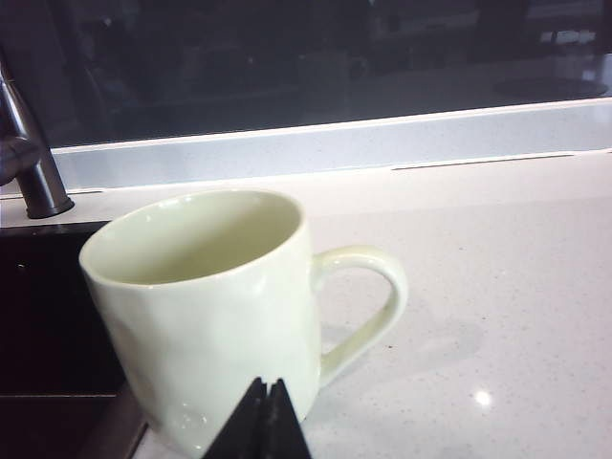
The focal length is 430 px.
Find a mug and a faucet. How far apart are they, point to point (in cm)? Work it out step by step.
Mug: pixel (205, 281), depth ~ 13.8 cm
Faucet: pixel (26, 160), depth ~ 44.5 cm
Difference across the image ~ 27.1 cm
Depth difference = 44.5 - 13.8 = 30.7 cm
Straight-line distance = sqrt(difference across the image**2 + depth difference**2) = sqrt(27.1**2 + 30.7**2) = 40.9 cm
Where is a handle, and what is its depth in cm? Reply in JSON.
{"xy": [368, 257], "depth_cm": 16.8}
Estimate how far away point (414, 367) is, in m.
0.218
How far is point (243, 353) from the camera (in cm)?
15.4
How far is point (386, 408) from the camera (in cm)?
19.7
